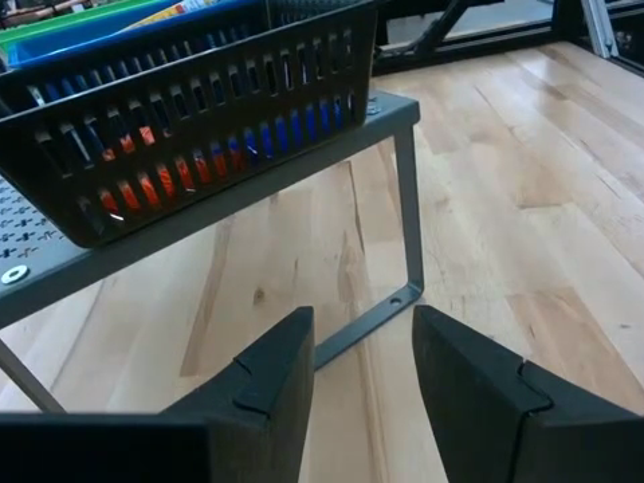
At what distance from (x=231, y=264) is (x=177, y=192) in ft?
0.657

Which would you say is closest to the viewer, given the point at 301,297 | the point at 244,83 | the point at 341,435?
the point at 244,83

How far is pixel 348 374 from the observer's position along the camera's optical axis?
254 millimetres

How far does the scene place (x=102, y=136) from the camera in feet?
0.456

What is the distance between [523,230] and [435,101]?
0.958ft

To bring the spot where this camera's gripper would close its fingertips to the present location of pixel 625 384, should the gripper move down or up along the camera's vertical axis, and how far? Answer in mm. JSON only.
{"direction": "down", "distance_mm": 52}

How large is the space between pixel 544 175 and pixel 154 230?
13.42 inches

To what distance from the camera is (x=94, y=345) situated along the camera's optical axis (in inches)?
12.44

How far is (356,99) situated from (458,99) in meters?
0.410

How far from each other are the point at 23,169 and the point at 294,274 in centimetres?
22.0

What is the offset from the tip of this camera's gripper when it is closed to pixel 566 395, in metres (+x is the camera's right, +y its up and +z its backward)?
(0.025, -0.002, 0.047)

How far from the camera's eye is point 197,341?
11.81 inches

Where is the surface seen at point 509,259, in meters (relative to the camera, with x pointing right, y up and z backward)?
(0.131, -0.013, -0.303)

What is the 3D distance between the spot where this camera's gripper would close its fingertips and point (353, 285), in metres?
0.201

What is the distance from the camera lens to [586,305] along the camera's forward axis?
25.8 centimetres

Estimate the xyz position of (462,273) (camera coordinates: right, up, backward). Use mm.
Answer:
(97, -22, -299)

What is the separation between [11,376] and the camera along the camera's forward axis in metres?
0.170

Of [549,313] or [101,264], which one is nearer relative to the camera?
[101,264]

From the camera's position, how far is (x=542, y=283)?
0.914 ft

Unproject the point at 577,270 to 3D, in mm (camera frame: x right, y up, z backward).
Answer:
(169, -19, -283)

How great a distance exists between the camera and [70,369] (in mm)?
301

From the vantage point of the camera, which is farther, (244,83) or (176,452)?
(244,83)

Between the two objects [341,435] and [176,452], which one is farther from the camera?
[341,435]

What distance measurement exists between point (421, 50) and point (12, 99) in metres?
0.612

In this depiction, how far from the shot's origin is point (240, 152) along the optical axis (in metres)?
0.173

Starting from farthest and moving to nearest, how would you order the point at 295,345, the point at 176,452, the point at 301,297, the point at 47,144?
the point at 301,297
the point at 47,144
the point at 295,345
the point at 176,452

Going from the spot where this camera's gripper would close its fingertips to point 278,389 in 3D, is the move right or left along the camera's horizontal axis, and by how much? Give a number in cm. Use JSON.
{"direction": "left", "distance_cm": 1.8}
